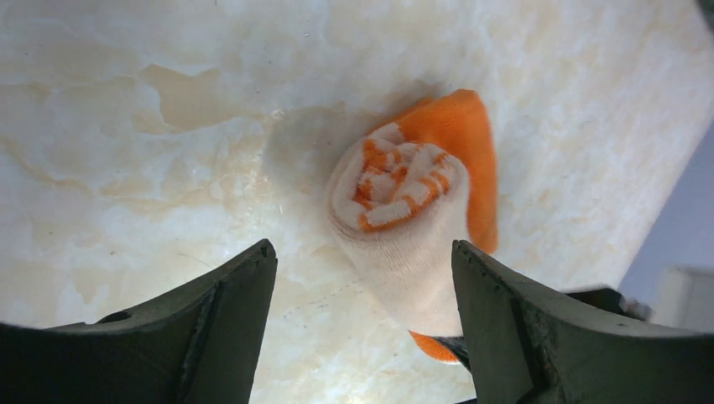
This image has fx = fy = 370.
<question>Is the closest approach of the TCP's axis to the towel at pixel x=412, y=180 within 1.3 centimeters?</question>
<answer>no</answer>
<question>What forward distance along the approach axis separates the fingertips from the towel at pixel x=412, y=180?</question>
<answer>Looks like 4 centimeters.</answer>
